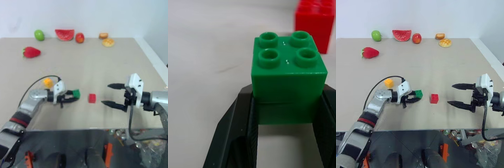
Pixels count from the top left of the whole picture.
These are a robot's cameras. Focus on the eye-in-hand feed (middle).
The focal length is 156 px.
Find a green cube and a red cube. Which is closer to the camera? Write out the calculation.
Green cube: at (289, 82), depth ≈ 6.9 cm
Red cube: at (316, 17), depth ≈ 12.2 cm
Comparison: 6.9 < 12.2
Answer: green cube
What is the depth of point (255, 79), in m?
0.069
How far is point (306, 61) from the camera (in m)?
0.068
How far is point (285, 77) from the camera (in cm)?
6.8
